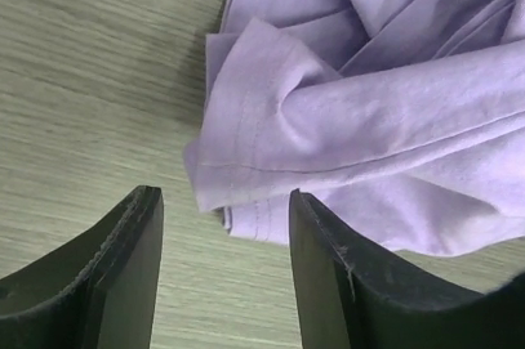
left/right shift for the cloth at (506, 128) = 106 millimeters to the right.
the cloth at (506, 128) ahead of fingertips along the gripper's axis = 43 millimeters.
